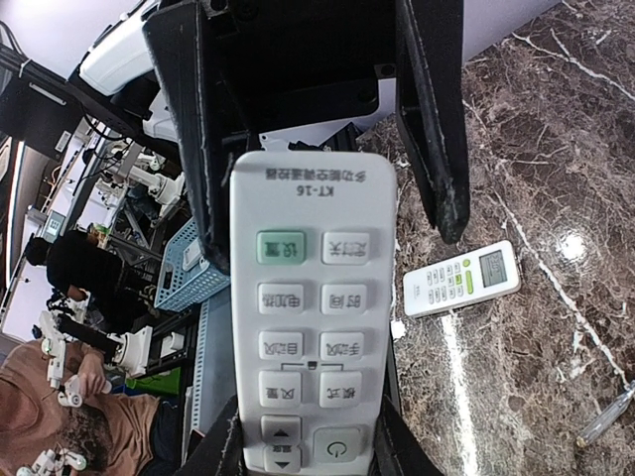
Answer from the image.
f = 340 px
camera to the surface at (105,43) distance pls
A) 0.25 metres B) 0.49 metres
A) 0.25 metres
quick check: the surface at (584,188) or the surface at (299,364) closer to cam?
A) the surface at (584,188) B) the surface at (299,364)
B) the surface at (299,364)
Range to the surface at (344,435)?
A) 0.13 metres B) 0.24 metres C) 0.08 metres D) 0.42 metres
C) 0.08 metres
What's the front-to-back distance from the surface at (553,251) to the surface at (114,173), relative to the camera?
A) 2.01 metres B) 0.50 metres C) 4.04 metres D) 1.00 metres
B) 0.50 metres
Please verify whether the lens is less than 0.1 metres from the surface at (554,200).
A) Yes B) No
B) No
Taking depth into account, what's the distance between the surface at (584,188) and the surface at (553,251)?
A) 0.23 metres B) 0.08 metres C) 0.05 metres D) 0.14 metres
B) 0.08 metres
